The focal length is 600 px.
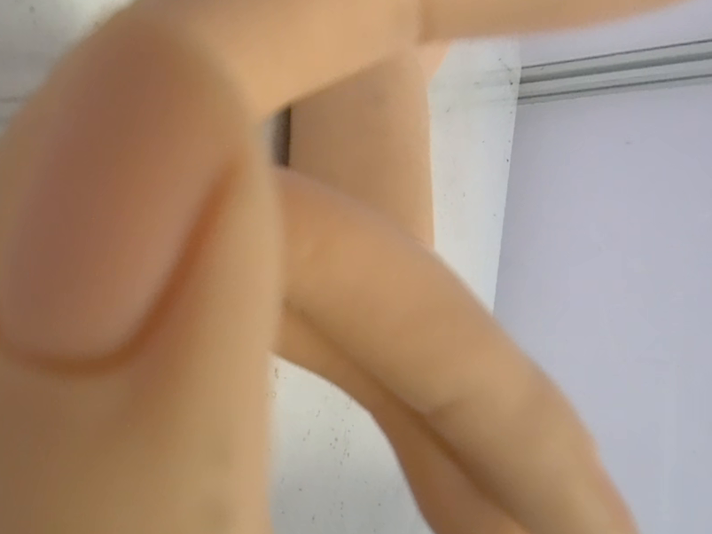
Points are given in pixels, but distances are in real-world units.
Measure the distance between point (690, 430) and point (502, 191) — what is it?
294mm

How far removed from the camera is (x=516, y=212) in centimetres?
84.5

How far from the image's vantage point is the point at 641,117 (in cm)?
83.8

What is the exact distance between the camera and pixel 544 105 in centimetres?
87.6

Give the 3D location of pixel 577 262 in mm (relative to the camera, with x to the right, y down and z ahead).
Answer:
(236, -1, 810)

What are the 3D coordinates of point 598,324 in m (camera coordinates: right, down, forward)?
(0.251, 0.064, 0.785)

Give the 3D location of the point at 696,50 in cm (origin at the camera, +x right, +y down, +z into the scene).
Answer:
(34.3, -21.4, 82.1)

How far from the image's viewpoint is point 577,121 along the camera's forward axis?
33.79 inches

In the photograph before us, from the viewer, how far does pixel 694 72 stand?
82.2 centimetres

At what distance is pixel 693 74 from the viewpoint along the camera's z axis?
2.699 feet

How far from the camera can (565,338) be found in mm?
789

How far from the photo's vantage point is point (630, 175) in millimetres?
823

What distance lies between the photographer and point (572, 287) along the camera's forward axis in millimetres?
803
